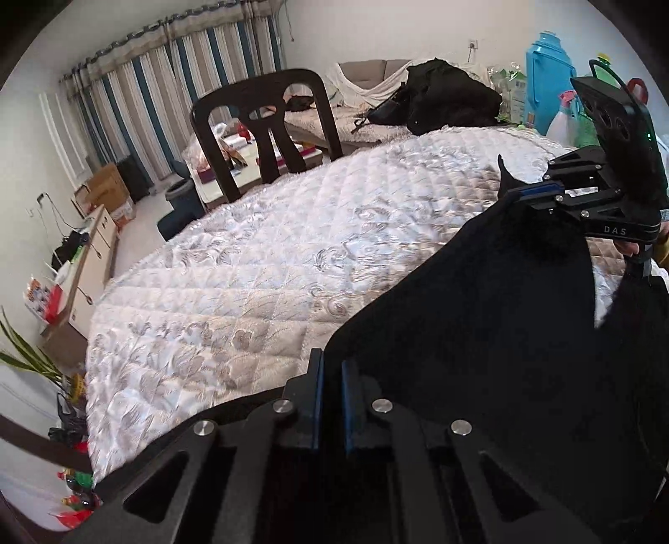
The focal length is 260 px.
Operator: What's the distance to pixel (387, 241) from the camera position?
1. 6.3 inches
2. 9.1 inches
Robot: 2
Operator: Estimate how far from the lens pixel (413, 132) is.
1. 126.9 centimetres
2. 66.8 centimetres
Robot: 1
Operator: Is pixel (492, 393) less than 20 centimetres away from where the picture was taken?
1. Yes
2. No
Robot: 1
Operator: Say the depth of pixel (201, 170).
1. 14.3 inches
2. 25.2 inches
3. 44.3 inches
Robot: 3
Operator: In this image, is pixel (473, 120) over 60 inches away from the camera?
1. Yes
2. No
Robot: 2
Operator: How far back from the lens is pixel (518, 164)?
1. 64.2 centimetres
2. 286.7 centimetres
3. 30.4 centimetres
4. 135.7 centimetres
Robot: 3
